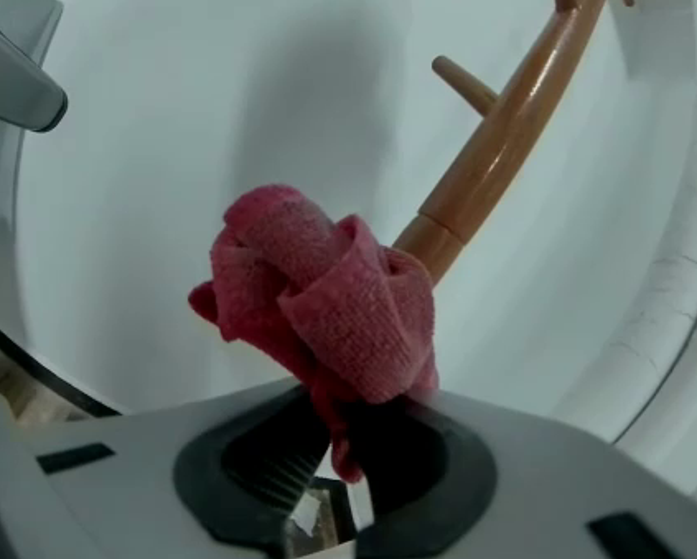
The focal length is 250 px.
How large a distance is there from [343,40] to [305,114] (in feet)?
0.370

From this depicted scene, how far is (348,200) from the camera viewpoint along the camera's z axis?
31.1cm

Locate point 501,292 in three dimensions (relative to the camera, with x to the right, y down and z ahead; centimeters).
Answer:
(28.2, 2.8, 42.0)

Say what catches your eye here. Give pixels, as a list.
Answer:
- bunched pinkish-red cloth (323, 297)
- brown wooden coat-rack pole (519, 108)

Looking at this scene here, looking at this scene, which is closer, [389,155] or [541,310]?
[389,155]

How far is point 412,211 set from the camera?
0.331 meters

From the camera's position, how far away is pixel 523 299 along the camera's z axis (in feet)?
1.439

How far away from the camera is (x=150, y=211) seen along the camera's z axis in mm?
264

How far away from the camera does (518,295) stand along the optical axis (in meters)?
0.432

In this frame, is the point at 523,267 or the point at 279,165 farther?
the point at 523,267

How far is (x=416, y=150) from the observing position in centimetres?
30.2

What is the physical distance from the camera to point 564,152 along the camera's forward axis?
343 millimetres

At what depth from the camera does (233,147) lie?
259 millimetres

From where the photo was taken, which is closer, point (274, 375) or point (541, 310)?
point (274, 375)

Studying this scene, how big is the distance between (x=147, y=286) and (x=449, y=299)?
18.26 inches

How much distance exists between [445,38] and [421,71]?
2.90 inches

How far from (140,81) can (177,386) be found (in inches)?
18.21

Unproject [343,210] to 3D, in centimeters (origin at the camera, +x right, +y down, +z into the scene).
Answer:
(-0.6, -9.0, 31.4)
